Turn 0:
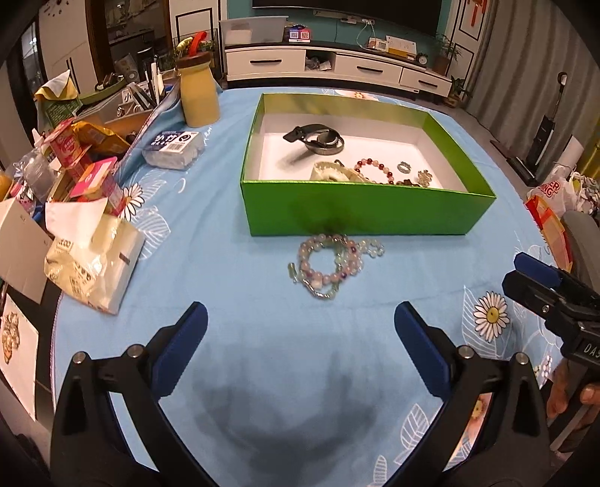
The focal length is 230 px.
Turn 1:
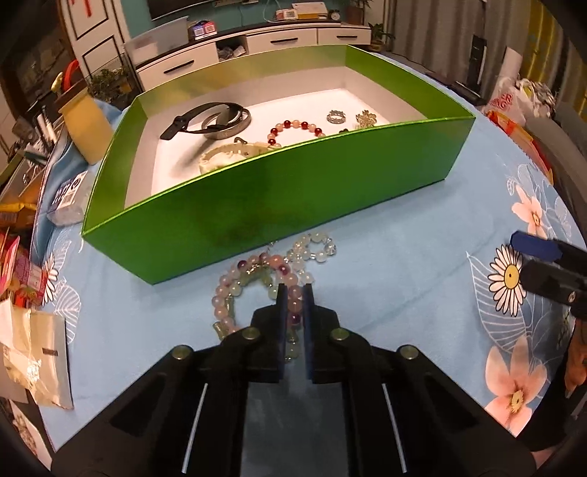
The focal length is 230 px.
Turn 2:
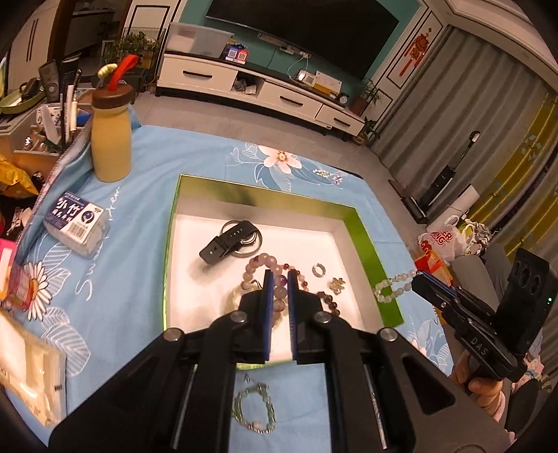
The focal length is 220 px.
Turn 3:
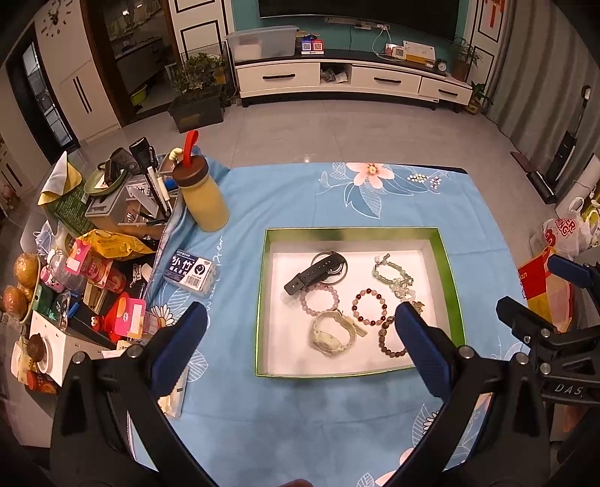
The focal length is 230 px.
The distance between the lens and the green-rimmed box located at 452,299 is 271 mm.
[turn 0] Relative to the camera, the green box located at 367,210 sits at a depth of 202 mm.
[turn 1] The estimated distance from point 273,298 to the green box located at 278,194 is 62 mm.
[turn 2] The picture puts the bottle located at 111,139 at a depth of 208 mm.
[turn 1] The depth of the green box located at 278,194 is 114 mm.
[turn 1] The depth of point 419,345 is 110 mm.
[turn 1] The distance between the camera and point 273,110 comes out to 242 mm.
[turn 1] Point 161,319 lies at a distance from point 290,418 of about 103 mm.
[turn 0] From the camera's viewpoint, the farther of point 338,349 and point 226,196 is point 226,196.
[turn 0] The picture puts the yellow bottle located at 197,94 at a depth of 310 mm.
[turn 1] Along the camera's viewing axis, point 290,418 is 94 mm out.
